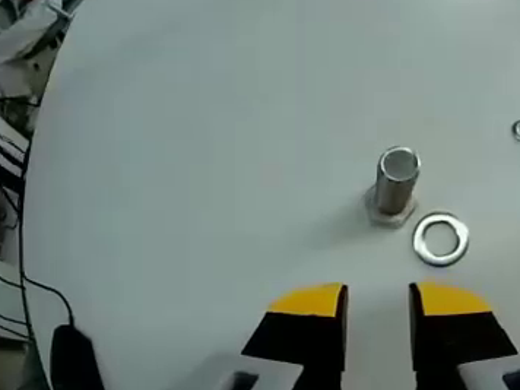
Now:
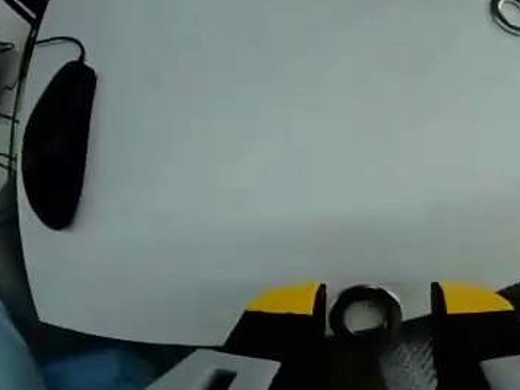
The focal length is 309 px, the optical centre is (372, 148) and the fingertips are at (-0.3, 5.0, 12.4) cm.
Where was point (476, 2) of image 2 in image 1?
[396, 240]
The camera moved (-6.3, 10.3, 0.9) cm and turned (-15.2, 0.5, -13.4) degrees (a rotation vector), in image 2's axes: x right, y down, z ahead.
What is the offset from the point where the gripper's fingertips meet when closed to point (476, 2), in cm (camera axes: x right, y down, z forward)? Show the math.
Match in image 1: (396, 240)
Lens distortion: too large to triangulate
Estimated depth ~ 17.7 cm
Right of the camera ~ 6.8 cm
Down from the camera ~ -9.6 cm
From the fingertips = (right, down, depth) - fingertips = (6.8, -9.6, 17.7) - (-0.3, 5.0, 12.4) = (7.1, -14.6, 5.3) cm
Between the fingers? no
